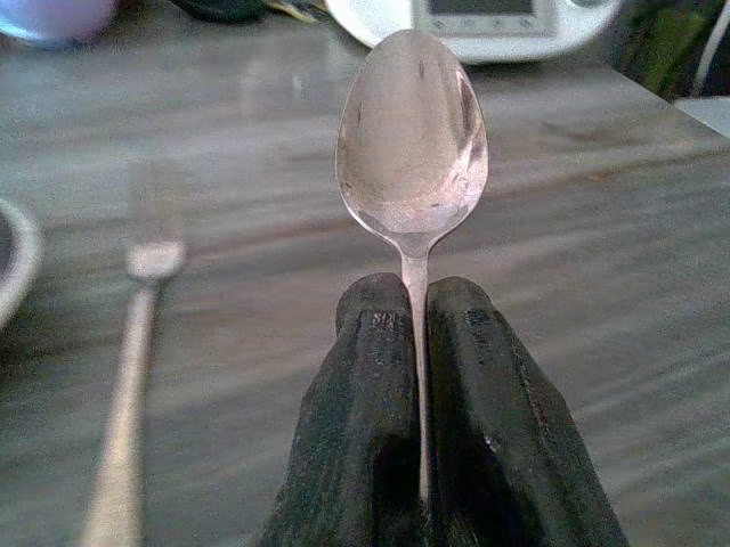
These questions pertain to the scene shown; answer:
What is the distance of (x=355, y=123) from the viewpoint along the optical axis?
12.7cm

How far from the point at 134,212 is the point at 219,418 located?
133 mm

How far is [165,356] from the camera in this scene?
17.1cm

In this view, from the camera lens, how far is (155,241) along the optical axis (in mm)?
218

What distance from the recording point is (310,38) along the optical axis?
1.498 ft

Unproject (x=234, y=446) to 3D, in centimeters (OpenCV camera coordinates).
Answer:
(-4.1, 5.7, 14.7)

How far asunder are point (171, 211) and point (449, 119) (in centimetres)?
16.7

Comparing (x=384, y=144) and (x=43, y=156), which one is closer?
(x=384, y=144)

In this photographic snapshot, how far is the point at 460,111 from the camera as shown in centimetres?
12.4

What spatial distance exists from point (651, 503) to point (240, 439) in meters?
0.13

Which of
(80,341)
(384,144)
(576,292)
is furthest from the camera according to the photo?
(576,292)

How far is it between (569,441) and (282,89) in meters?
0.35

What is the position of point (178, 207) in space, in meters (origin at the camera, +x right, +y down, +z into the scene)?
(-0.096, -0.031, 0.240)

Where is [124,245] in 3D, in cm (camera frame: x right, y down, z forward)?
(-11.1, -1.0, 21.4)

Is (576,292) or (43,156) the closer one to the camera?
(576,292)

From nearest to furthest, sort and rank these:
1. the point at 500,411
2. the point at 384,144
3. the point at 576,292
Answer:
the point at 500,411
the point at 384,144
the point at 576,292

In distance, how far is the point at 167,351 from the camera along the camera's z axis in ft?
0.57

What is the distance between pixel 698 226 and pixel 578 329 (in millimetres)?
115

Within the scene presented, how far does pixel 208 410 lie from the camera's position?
6.11 inches

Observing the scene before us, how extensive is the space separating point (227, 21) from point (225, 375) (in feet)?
1.48

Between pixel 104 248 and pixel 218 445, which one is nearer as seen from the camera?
pixel 218 445

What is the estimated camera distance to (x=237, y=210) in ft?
0.79

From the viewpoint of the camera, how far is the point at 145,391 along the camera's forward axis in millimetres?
160
